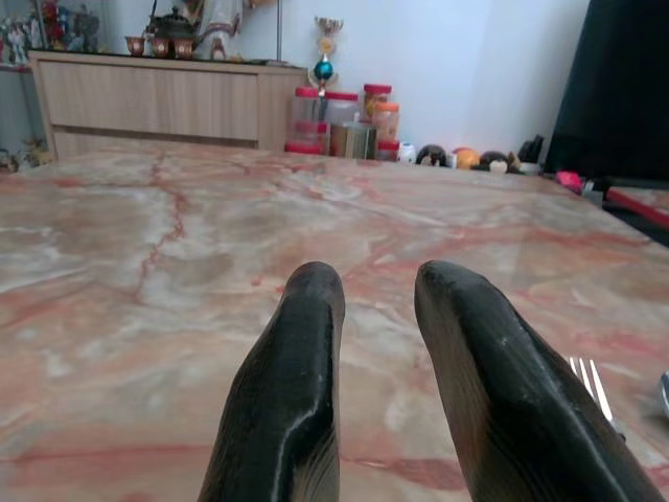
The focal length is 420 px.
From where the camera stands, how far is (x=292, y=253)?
0.420 meters

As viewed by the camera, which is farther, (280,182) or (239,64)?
(239,64)

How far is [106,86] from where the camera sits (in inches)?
39.87

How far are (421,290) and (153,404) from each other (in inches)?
7.55

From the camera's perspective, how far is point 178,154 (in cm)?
77.2

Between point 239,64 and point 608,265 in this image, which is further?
point 239,64

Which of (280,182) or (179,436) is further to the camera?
(280,182)

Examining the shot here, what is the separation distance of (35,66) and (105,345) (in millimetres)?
1071

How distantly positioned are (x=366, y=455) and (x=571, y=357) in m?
0.177

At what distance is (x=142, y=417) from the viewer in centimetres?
22.0

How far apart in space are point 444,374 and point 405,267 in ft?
1.102

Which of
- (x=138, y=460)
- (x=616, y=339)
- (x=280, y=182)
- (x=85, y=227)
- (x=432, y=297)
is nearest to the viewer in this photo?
(x=432, y=297)

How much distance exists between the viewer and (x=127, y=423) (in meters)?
0.216

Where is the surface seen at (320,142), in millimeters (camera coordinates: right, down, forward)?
(-50, -323, 1300)

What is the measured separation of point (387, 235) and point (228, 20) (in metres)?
1.110

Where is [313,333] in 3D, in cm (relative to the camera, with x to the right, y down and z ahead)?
(-0.4, 1.4, 6.7)

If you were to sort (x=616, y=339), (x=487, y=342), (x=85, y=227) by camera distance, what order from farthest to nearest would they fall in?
(x=85, y=227) > (x=616, y=339) > (x=487, y=342)

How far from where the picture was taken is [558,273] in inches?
16.99

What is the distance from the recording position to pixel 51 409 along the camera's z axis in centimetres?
22.0

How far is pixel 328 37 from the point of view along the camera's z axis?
1.453 m

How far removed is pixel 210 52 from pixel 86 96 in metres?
0.349

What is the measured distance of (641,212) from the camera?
79.1cm

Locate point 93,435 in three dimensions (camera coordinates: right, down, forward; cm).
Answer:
(-12.1, 9.4, 20.8)
